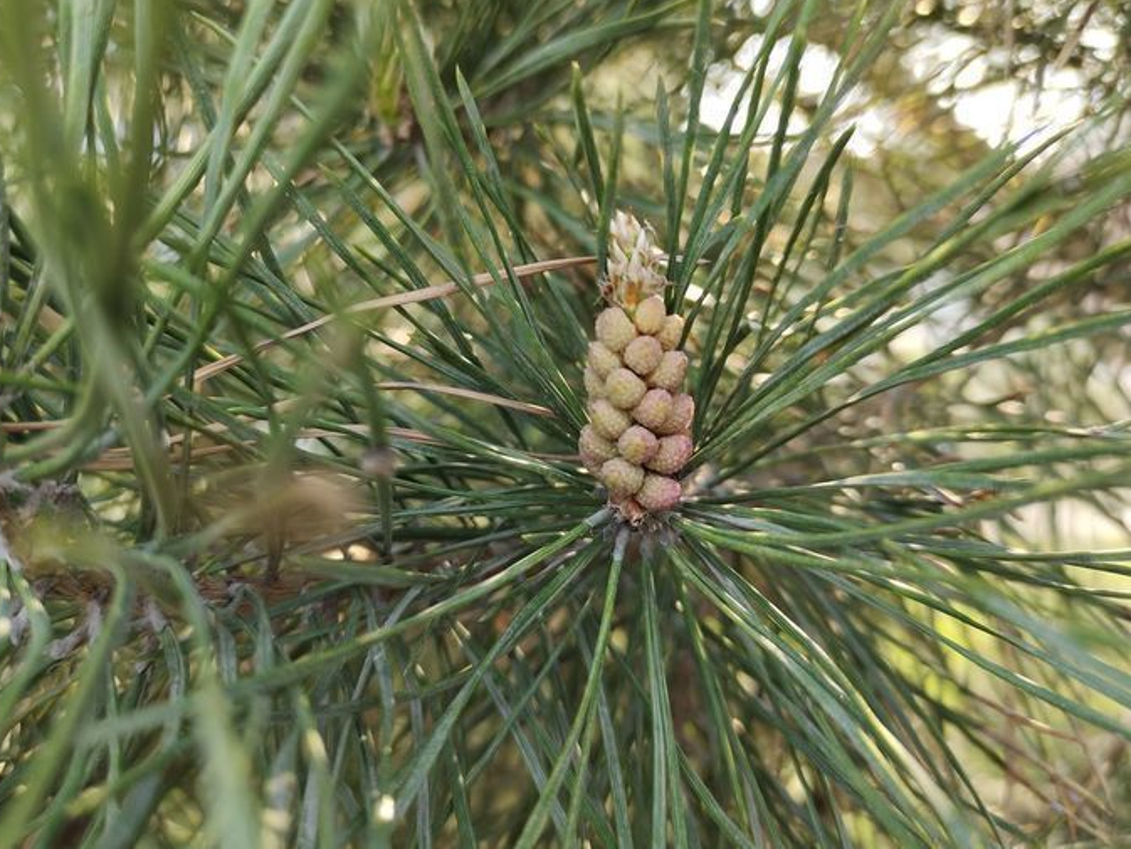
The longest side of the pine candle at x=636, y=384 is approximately 4.3 cm.
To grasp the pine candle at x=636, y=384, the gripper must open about 1.4 cm.
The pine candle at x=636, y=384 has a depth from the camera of 24.1 cm.
